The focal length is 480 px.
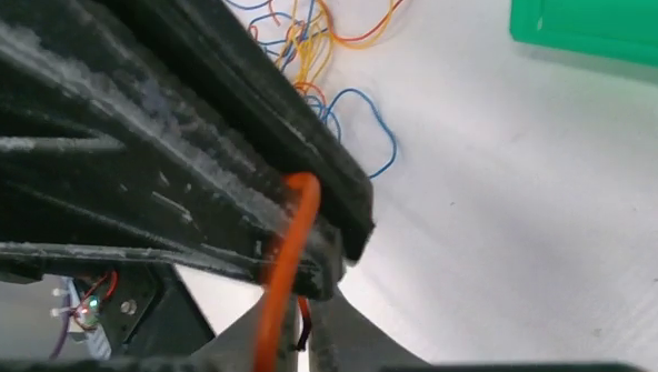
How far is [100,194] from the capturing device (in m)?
0.077

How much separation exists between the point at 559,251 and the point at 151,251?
0.687ft

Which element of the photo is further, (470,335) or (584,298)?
(470,335)

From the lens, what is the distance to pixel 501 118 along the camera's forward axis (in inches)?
10.59

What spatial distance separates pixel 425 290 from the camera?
266 mm

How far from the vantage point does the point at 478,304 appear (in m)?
0.247

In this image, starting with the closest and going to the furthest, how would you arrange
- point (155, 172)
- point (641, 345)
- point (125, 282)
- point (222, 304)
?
point (155, 172) → point (641, 345) → point (222, 304) → point (125, 282)

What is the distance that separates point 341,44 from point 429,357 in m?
0.223

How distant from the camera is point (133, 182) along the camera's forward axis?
7.2cm

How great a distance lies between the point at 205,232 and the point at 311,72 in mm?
305

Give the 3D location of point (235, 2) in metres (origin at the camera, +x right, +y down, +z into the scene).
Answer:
(-0.089, -0.169, 0.443)

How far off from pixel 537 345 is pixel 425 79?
16.8 cm

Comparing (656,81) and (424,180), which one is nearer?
(656,81)

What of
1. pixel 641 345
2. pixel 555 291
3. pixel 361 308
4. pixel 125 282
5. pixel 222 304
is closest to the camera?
pixel 641 345

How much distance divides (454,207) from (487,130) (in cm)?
4.6

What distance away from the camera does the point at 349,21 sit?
355mm

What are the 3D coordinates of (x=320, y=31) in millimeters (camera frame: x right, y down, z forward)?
(-8, -118, 369)

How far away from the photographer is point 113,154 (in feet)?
0.223

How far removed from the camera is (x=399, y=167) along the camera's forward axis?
297mm

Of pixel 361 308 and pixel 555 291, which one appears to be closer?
pixel 555 291

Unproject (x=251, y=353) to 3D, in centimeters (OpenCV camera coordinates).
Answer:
(-1.3, 2.8, 7.7)

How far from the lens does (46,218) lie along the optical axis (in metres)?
0.078
